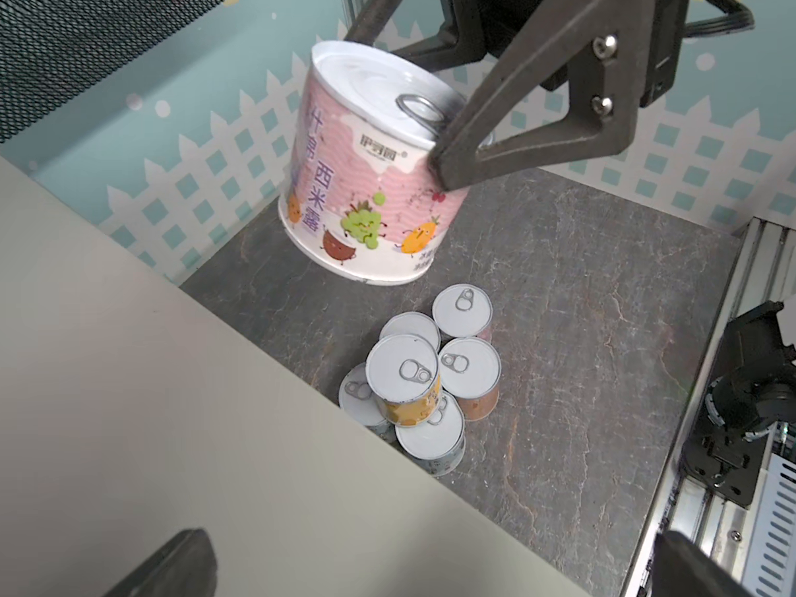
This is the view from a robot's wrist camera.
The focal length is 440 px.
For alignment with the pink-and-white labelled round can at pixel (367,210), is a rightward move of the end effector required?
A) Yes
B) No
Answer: B
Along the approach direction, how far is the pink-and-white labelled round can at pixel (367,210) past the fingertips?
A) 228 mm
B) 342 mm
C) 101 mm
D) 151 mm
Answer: C
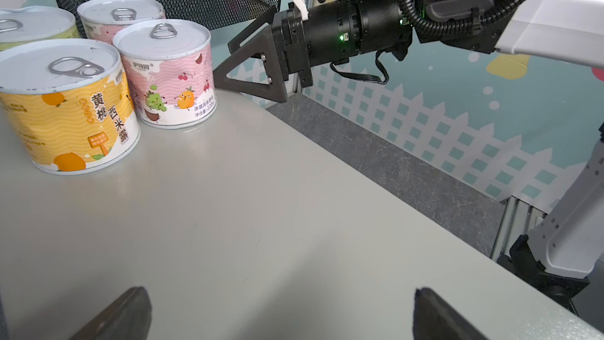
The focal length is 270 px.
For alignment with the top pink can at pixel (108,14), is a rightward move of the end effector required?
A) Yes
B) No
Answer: B
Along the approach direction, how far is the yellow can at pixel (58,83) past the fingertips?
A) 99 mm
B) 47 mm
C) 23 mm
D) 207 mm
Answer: A
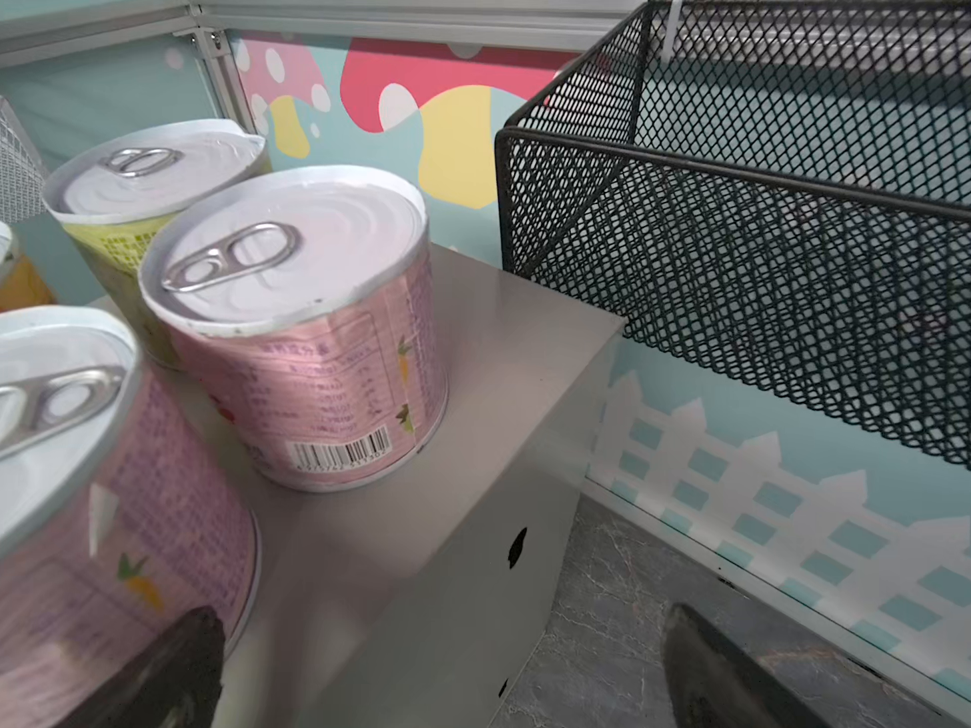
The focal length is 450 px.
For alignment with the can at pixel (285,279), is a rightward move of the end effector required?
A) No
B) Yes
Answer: A
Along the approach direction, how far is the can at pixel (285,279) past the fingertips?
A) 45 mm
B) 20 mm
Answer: A
